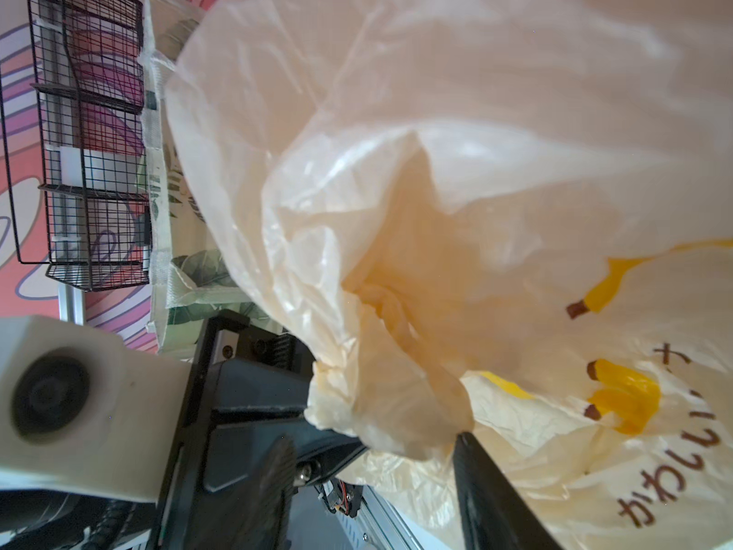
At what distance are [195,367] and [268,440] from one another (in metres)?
0.053

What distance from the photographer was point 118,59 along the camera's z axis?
49.3cm

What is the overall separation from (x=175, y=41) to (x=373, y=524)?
548mm

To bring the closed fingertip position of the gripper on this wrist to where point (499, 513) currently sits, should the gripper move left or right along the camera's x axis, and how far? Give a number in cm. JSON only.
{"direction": "right", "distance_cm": 2.6}

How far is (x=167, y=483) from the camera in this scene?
124 millimetres

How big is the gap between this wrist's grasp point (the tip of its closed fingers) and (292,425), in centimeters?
3.3

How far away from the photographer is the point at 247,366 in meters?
0.125

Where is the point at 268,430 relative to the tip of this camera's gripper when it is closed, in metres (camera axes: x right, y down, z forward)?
(-0.037, 0.004, 0.021)

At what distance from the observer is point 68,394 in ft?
0.302

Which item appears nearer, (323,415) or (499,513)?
(499,513)

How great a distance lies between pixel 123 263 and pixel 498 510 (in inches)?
26.49

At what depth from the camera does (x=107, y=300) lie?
57.0 cm

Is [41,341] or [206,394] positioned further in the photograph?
[206,394]

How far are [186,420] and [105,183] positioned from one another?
16.85 inches

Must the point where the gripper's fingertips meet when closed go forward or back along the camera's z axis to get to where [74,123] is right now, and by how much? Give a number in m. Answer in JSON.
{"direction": "forward", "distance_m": 0.388}

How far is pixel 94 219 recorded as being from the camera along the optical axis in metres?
0.520

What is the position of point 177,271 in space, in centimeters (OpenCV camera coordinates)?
(-16.0, -0.3, 26.3)

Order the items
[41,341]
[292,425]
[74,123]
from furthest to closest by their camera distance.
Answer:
1. [74,123]
2. [292,425]
3. [41,341]

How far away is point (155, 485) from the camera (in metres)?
0.126

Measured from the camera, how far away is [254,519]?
0.214ft

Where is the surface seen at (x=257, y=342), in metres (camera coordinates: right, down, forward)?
(-0.057, 0.033, 0.163)

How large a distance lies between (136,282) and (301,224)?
0.655 metres

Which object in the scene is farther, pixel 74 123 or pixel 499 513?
pixel 74 123

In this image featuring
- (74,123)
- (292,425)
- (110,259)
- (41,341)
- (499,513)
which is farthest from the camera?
(110,259)

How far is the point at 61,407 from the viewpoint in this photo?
0.296 ft

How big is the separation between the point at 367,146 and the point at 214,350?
12.9 cm

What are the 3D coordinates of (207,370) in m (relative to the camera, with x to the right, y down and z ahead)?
(-0.069, 0.039, 0.136)
